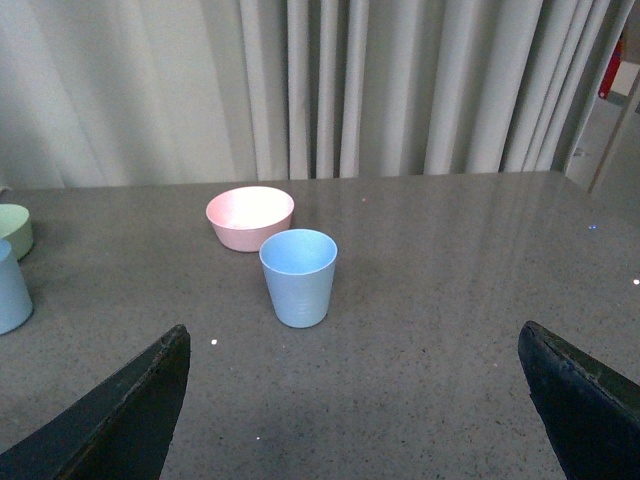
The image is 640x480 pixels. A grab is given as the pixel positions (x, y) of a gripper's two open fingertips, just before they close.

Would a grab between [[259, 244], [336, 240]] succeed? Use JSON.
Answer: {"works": false, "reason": "misses"}

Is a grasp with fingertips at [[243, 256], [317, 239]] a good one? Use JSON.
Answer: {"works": false, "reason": "slips"}

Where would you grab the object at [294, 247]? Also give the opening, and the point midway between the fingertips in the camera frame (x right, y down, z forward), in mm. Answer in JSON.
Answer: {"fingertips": [[255, 274], [342, 270]], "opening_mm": 90, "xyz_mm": [-22, 29, 414]}

